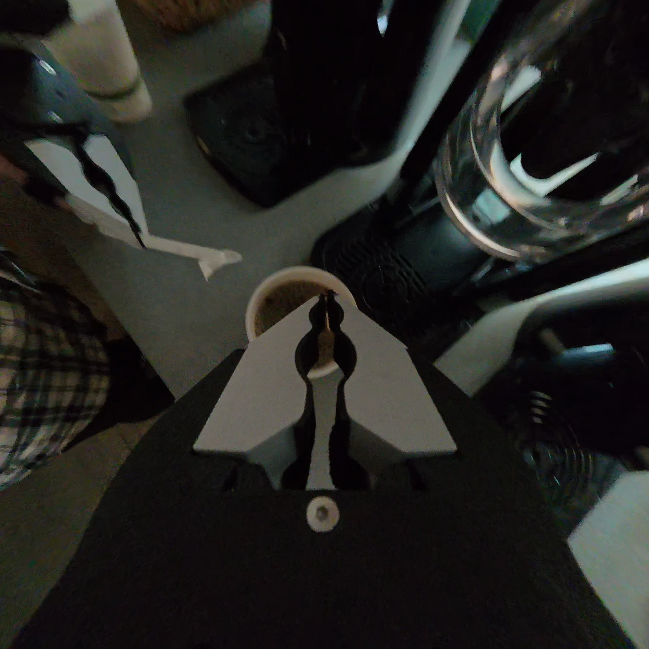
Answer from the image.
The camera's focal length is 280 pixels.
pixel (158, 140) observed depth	34.8 cm.
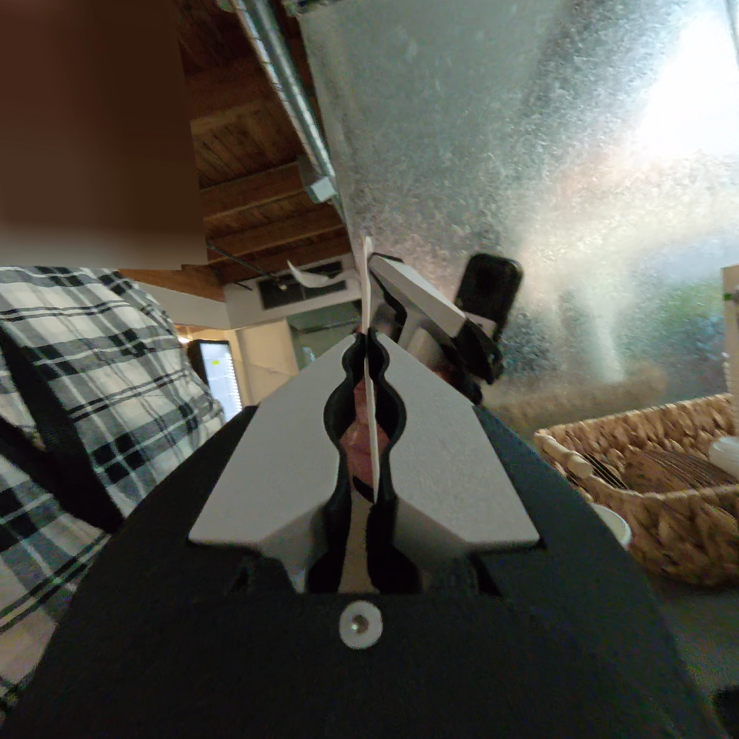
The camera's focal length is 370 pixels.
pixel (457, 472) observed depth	7.7 cm.
